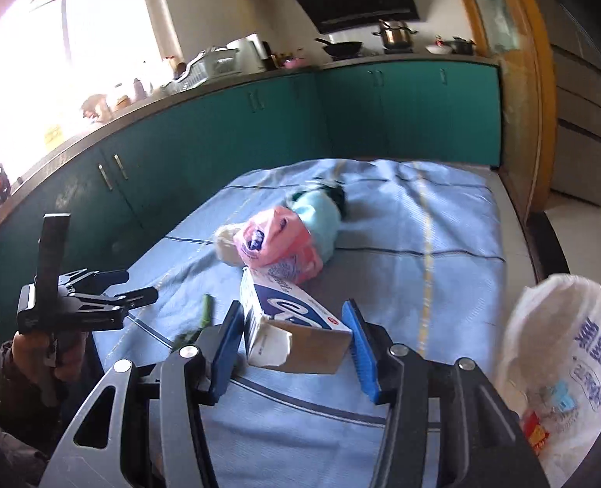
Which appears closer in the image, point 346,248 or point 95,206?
point 346,248

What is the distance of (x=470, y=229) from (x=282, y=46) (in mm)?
2417

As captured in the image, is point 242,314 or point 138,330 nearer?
point 242,314

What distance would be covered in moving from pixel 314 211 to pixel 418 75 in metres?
1.536

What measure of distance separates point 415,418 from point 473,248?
23.2cm

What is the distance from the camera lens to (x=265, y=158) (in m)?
1.145

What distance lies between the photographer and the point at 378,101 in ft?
4.456

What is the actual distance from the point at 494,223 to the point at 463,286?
12.2cm

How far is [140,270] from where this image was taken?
1.142 feet

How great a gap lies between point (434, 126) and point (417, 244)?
1.509 metres

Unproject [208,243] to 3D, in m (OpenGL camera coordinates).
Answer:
(-0.146, 0.002, -0.358)

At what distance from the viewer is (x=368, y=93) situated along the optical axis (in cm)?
134.5

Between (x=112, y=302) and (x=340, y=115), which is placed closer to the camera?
(x=112, y=302)

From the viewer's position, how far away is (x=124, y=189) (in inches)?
22.96

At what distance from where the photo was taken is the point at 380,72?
120.7cm

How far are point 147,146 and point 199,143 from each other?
8.79 inches

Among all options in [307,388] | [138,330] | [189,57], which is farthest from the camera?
[189,57]

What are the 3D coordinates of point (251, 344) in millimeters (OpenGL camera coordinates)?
(-20, -40, -88)

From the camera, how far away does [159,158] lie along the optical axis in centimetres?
67.1

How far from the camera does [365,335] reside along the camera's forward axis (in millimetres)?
85

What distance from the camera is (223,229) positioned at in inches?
10.86

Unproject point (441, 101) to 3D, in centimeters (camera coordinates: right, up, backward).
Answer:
(91.3, 91.5, -113.2)

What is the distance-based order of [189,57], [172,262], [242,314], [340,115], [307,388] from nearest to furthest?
[242,314] < [307,388] < [172,262] < [189,57] < [340,115]
